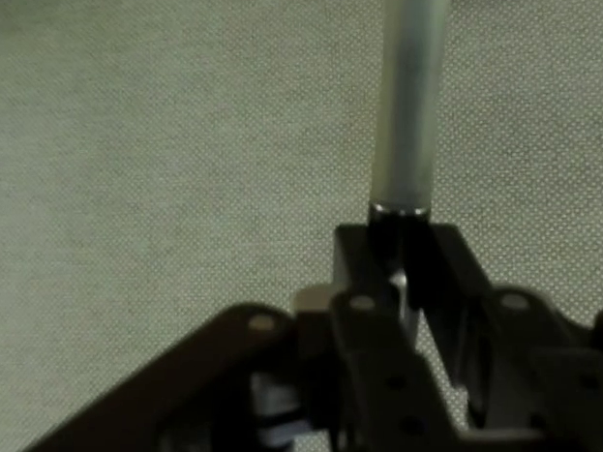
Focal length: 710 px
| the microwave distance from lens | Microwave not visible |
| distance from camera to the spot at (531,20) | 34.1 centimetres |
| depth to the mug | Not in view |
| the spot at (520,344) observed depth | 11.5 centimetres |
